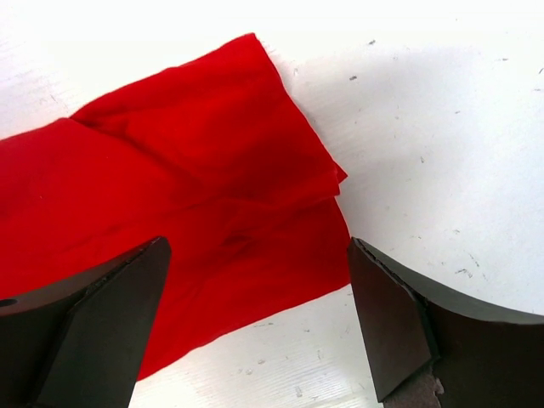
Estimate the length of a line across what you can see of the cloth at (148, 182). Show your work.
Actual size ≈ 19.4 cm
Edge pixels: (109, 93), (217, 337)
Apparent size = √((217 - 109)² + (337 - 93)²) = 267 px
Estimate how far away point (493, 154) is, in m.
0.228
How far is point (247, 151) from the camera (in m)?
0.215
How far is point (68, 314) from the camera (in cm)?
7.6
